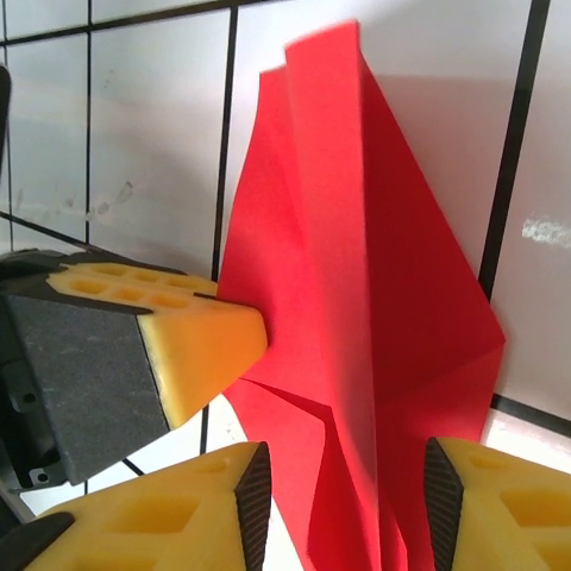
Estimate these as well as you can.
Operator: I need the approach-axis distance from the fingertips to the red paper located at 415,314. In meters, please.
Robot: 0.031 meters.
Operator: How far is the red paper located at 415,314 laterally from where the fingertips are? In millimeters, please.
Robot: Right: 17 millimeters.
